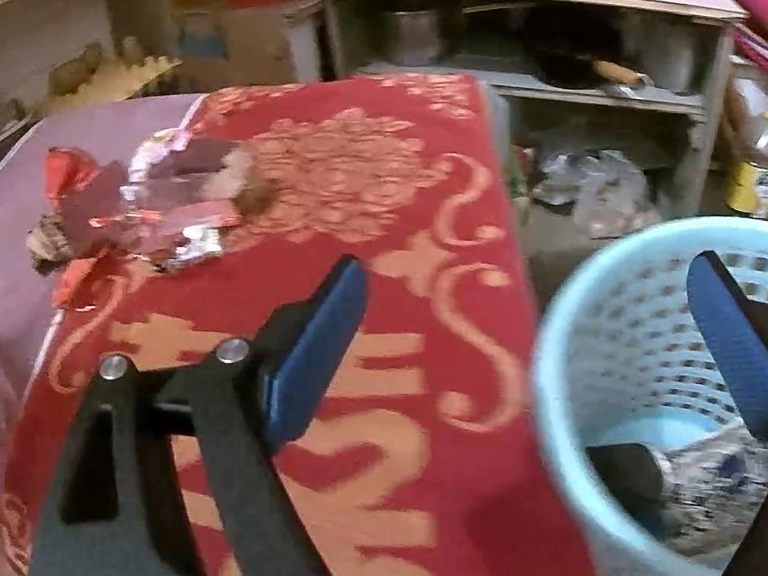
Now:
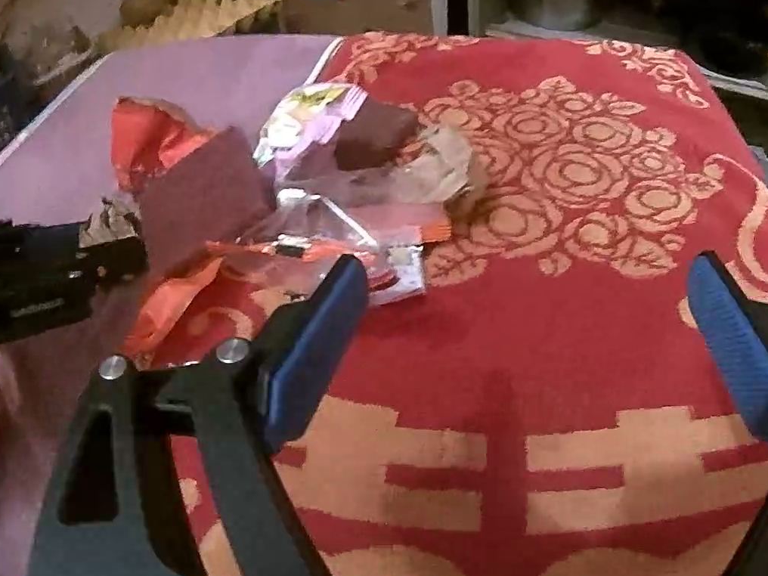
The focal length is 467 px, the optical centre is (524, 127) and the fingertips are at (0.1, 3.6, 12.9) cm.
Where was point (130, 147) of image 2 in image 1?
[57, 182]
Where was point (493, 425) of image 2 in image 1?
[241, 330]
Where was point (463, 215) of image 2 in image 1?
[250, 208]
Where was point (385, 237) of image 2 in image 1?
[196, 223]
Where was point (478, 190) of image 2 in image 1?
[256, 190]
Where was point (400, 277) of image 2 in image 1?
[202, 246]
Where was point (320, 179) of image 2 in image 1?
[153, 186]
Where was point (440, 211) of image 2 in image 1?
[230, 205]
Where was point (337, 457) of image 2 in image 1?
[156, 348]
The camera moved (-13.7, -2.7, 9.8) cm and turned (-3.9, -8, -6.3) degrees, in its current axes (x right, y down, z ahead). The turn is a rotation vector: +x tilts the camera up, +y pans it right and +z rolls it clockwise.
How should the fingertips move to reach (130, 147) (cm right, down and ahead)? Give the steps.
Match in image 1: (57, 182)
Lens distortion: too large to triangulate
Depth ≈ 21.1 cm
Right of the camera ≈ -24.4 cm
Down from the camera ≈ 1.2 cm
Offset = (right, down, depth) - fingertips = (-24.4, 1.2, 21.1) - (0.1, 3.6, 12.9) = (-24.5, -2.4, 8.2) cm
Between the fingers? no
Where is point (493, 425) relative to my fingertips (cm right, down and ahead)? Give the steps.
Match in image 1: (241, 330)
Lens distortion: too large to triangulate
Depth ≈ 15.1 cm
Right of the camera ≈ -1.2 cm
Down from the camera ≈ 11.4 cm
Offset = (right, down, depth) - fingertips = (-1.2, 11.4, 15.1) - (0.1, 3.6, 12.9) = (-1.3, 7.8, 2.2) cm
Between the fingers? no
